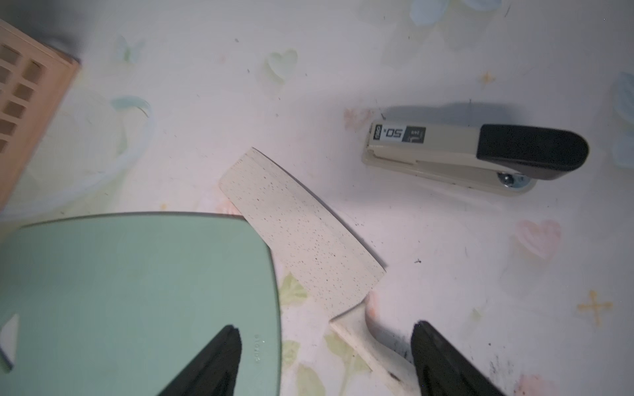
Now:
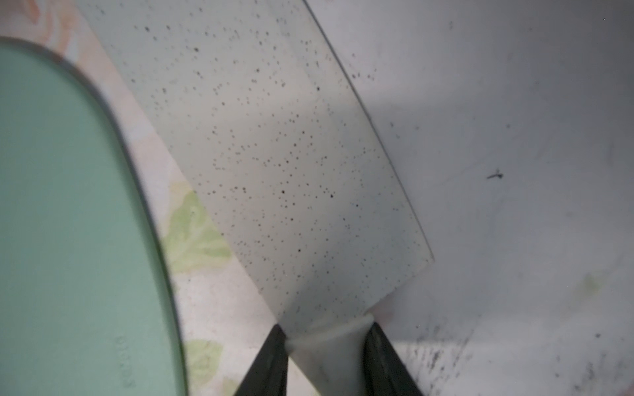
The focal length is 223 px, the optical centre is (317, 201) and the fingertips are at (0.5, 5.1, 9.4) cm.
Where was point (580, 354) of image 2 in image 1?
[483, 355]
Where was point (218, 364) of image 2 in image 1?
[296, 355]
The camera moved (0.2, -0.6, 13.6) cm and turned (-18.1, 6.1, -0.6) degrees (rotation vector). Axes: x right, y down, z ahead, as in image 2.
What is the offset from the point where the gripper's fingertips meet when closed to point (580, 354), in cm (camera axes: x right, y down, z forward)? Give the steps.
Same point in image 1: (483, 355)
Lens distortion: small
With the camera's turn undone = (483, 355) rotated by (18.1, -6.1, 0.6) degrees = (428, 262)
Parallax in x = 428 - 580 = -152 px
Pixels from centre = 428 - 317 = 111 px
Depth = (focal length · move right - pixels from centre · move ahead) / parallax = (223 · 0.2 - 111 · 13.6) / (-152) = (44.6 - 1509.6) / (-152) = -1465 / (-152) = 9.6 cm
Right of the camera ≈ 11.4 cm
Down from the camera ≈ 6.3 cm
From the fingertips = (right, down, depth) - fingertips = (11.4, 6.3, 9.6) - (0.5, 5.1, 9.4) = (10.9, 1.2, 0.2) cm
If I closed now, would that point be between the fingertips? no
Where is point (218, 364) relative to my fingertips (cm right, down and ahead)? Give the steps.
Same point in image 1: (296, 355)
Lens distortion: small
With the camera's turn undone = (296, 355) rotated by (18.1, -6.1, 0.6) degrees = (275, 268)
Parallax in y = 268 - 364 = -96 px
Pixels from centre = 268 - 201 = 67 px
Depth = (focal length · move down - pixels from centre · move ahead) / parallax = (223 · (-0.6) - 67 · 13.6) / (-96) = (-133.8 - 911.2) / (-96) = -1045 / (-96) = 10.9 cm
Right of the camera ≈ -4.8 cm
Down from the camera ≈ 7.5 cm
From the fingertips = (right, down, depth) - fingertips = (-4.8, 7.5, 10.9) - (0.5, 5.1, 9.4) = (-5.3, 2.4, 1.5) cm
If I closed now, would that point be between the fingertips? no
